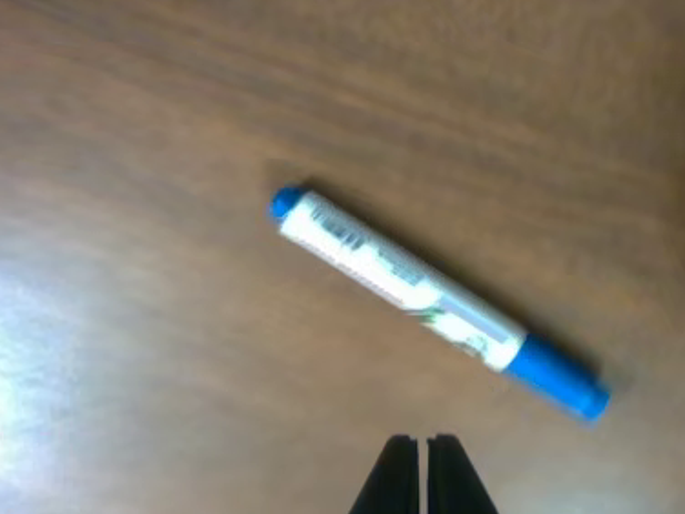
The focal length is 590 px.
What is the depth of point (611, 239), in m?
0.218
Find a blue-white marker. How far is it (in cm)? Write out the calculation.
Pixel: (317, 225)
Edges: (274, 197), (604, 408)
Size in the image = √((604 − 274)² + (408 − 197)²) = 392 px
Physical size ≈ 14.0 cm
Distance = focal length × physical size ÷ size in the image = 590 × 14.0 ÷ 392 = 21.1 cm
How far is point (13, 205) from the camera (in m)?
0.223
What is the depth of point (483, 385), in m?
0.226
